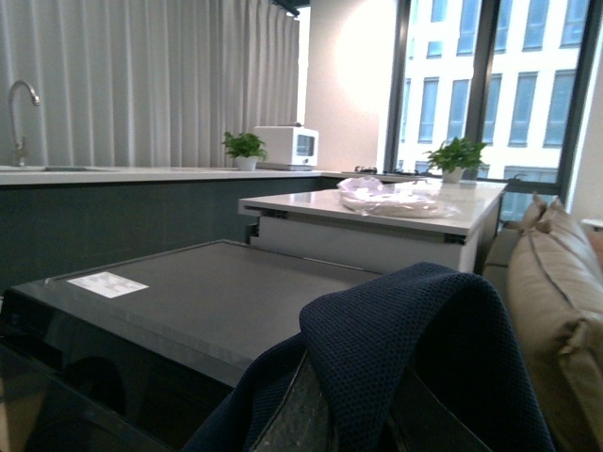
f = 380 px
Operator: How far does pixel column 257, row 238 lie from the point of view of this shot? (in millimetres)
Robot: roughly 1078 mm
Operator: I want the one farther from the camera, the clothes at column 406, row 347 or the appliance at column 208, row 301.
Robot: the appliance
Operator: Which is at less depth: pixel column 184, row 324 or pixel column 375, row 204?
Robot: pixel column 184, row 324
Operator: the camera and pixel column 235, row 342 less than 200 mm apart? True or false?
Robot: false
